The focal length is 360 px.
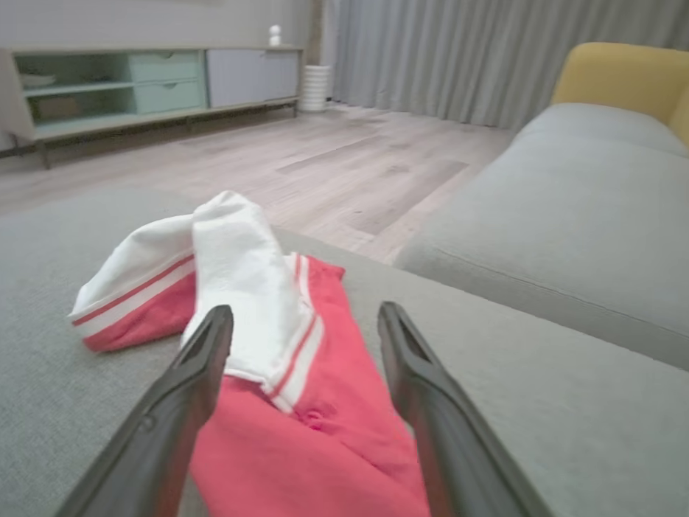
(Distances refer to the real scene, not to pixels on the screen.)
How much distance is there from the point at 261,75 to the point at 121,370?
263.2 centimetres

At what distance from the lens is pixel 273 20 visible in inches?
112.49

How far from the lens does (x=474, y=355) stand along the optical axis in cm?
27.0

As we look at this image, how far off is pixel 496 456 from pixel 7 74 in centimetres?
207.7

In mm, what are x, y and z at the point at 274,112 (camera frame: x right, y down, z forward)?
(-596, -1231, 3113)

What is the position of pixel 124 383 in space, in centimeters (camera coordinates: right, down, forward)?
(-13.5, 7.7, 20.4)

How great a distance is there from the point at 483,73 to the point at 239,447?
363.1 cm

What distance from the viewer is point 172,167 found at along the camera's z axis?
170.9 centimetres

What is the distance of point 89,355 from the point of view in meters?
0.220

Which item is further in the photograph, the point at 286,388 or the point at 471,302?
the point at 471,302

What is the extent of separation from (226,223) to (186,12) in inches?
104.53

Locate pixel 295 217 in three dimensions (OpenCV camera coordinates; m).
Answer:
(-0.182, -0.150, 1.354)

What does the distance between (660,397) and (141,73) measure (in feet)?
7.320

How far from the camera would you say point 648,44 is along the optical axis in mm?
2677

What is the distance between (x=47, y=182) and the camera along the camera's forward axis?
1440 mm

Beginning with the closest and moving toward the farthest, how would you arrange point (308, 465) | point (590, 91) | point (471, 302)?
point (308, 465), point (471, 302), point (590, 91)

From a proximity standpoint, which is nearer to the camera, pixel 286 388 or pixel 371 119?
pixel 286 388

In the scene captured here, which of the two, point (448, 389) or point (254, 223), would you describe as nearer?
point (448, 389)

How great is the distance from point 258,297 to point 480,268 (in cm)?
36.3

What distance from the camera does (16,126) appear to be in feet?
4.847

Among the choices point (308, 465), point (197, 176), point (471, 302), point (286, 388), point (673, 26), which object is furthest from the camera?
point (673, 26)

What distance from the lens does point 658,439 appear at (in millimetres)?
226

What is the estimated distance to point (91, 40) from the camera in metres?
1.813
